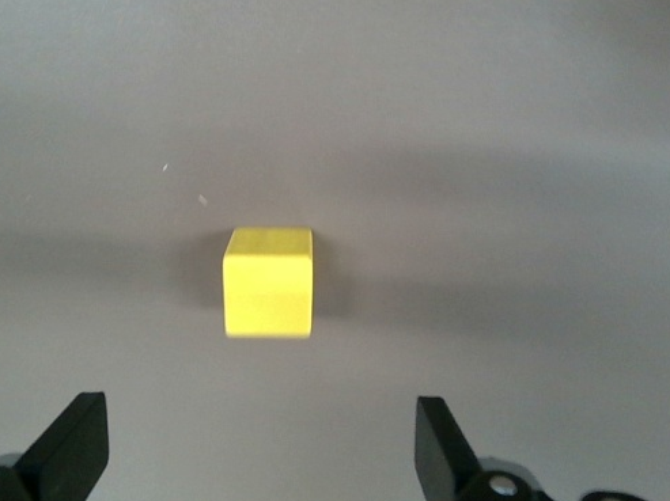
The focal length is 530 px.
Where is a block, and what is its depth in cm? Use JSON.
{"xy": [269, 283], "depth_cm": 29.0}
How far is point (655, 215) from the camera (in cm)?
32.9
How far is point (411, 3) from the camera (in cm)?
29.3
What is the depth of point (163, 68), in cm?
30.5
